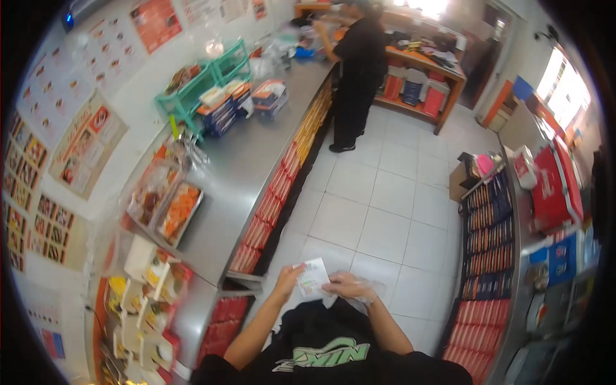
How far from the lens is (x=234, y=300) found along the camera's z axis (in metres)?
0.975

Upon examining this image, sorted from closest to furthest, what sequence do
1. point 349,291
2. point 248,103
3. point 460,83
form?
point 349,291 → point 248,103 → point 460,83

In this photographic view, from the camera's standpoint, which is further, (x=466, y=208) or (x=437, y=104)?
(x=437, y=104)

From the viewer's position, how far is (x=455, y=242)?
1.253m

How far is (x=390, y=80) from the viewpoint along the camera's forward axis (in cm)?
170.0

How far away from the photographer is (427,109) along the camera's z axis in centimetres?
180.2

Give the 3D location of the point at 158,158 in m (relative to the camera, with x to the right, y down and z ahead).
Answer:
(-0.817, -0.196, 0.871)

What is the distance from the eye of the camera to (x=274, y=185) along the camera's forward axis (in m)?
1.196

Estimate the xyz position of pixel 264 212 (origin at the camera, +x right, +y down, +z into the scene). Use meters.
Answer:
(-0.244, 0.115, 1.180)

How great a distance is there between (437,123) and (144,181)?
268.9 cm

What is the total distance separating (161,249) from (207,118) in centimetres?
70.0

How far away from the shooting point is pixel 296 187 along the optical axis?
149.9 centimetres

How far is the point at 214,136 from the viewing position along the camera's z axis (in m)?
0.934

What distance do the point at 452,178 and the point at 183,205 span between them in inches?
85.96

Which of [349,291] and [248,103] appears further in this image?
[248,103]

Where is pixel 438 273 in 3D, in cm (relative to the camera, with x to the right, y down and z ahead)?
(107.4, 63.5, 121.7)

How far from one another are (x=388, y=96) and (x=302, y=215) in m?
1.597

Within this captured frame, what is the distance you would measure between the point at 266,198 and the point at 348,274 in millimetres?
785

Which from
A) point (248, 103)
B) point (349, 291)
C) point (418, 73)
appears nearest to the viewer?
point (349, 291)

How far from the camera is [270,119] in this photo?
1.025 m

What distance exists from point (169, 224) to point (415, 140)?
2225mm

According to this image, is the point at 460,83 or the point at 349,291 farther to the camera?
the point at 460,83

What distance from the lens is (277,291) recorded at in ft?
1.354
